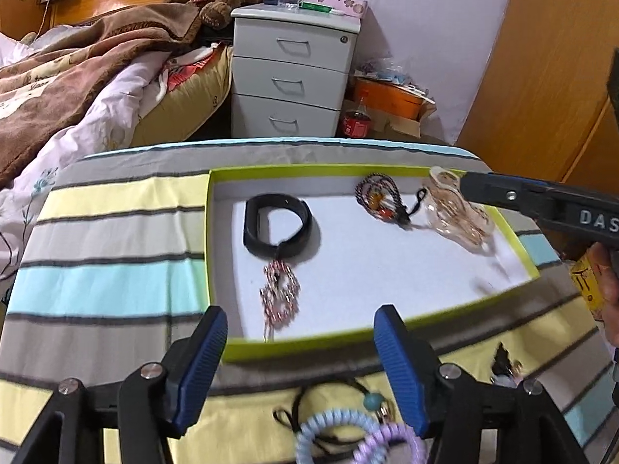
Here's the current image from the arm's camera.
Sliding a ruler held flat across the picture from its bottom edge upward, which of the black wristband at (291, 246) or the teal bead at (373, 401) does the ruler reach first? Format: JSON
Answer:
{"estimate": "the teal bead"}
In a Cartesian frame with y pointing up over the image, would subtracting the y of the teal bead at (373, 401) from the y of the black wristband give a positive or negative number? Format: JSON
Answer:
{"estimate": "positive"}
